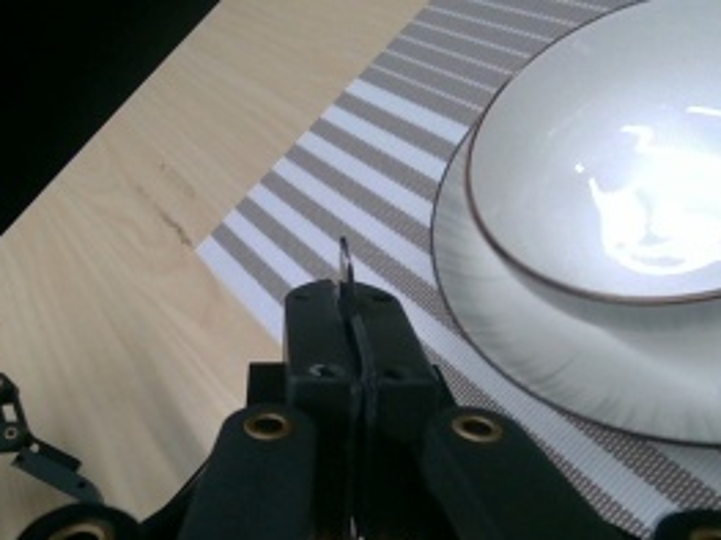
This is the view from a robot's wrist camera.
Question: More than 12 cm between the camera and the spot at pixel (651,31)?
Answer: yes

